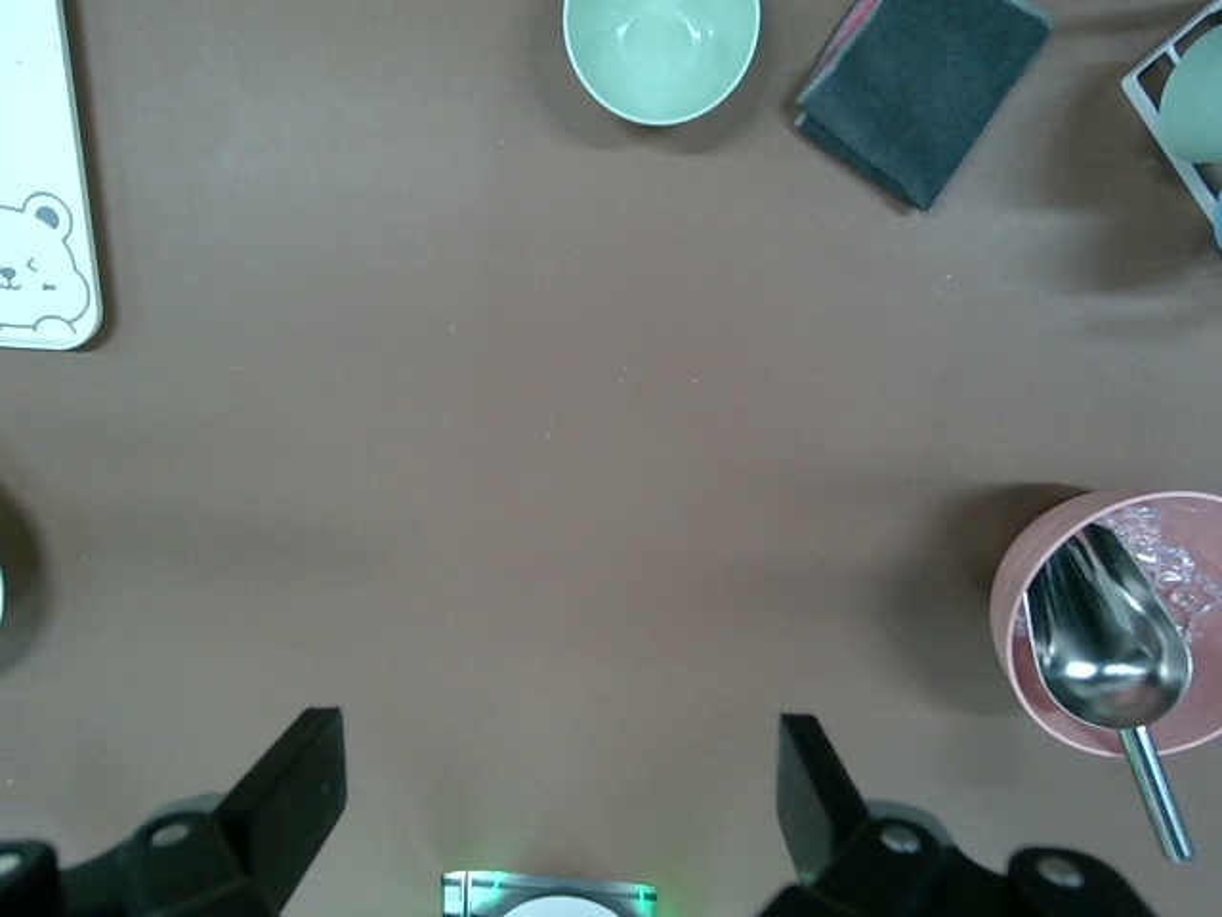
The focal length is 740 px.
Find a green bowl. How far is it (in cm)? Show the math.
Location: (659, 62)
Endpoints: (571, 63), (749, 63)
Apparent size = 749 - 571 = 178 px
Actual size ≈ 11.3 cm
Distance = focal length · actual size / apparent size = 740 · 11.3 / 178 = 47.0 cm
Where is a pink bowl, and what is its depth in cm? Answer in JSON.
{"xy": [1190, 514], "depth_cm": 53.2}
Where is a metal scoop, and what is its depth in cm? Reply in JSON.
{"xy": [1114, 660], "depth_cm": 50.1}
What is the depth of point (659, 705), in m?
0.624
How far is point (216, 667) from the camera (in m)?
0.625
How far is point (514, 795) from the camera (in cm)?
64.8
